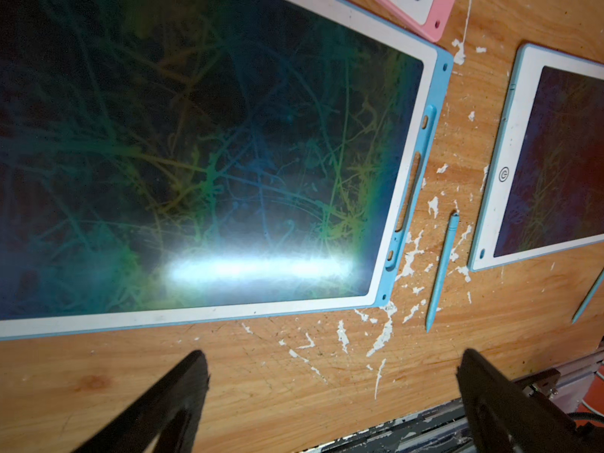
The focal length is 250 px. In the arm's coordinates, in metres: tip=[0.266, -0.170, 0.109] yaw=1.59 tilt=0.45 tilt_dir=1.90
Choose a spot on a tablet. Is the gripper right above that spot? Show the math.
Tablet: pixel (584, 110)
Going straight down, the gripper lands at: (275, 259)
Error right in the picture ~ 0.317 m
Error up in the picture ~ 0.091 m
Picture right, in the arm's axes = (cos(yaw), sin(yaw)) = (cos(1.59), sin(1.59)) = (-0.019, 1.000)
Picture up, in the arm's axes = (-sin(yaw), cos(yaw)) = (-1.000, -0.019)
Move = error right * picture right + error up * picture up = 0.317 * (-0.019, 1.000) + 0.091 * (-1.000, -0.019) = (-0.097, 0.315) m
New position = tip + move = (0.266, -0.170) + (-0.097, 0.315) = (0.169, 0.145) m
Distance to move = sqrt((-0.097)**2 + 0.315**2) = 0.330 m
Lined up (within 0.02 m)? 0.330 >= 0.02, so no
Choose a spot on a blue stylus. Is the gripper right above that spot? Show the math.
Blue stylus: pixel (455, 216)
Going straight down, the gripper lands at: (275, 259)
Error right in the picture ~ 0.163 m
Error up in the picture ~ 0.006 m
Picture right, in the arm's axes = (cos(yaw), sin(yaw)) = (cos(1.59), sin(1.59)) = (-0.019, 1.000)
Picture up, in the arm's axes = (-sin(yaw), cos(yaw)) = (-1.000, -0.019)
Move = error right * picture right + error up * picture up = 0.163 * (-0.019, 1.000) + 0.006 * (-1.000, -0.019) = (-0.009, 0.163) m
New position = tip + move = (0.266, -0.170) + (-0.009, 0.163) = (0.257, -0.007) m
Distance to move = sqrt((-0.009)**2 + 0.163**2) = 0.163 m
Lined up (within 0.02 m)? 0.163 >= 0.02, so no
